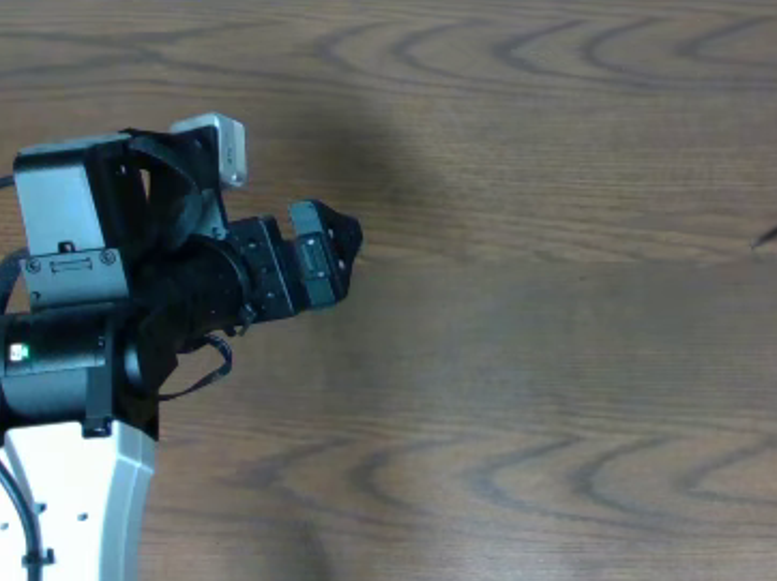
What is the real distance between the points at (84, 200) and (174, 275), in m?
0.081
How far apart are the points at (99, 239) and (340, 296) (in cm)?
16.1
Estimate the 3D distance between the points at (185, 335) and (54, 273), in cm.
8.6
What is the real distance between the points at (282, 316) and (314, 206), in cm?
7.0
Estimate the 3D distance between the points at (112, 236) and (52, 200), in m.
0.034
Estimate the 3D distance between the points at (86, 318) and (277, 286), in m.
0.153
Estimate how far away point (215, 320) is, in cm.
58.1
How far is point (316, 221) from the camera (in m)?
0.602
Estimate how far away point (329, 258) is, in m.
0.607
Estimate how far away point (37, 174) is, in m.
0.476
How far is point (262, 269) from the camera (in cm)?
59.6
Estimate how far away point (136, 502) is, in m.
0.464
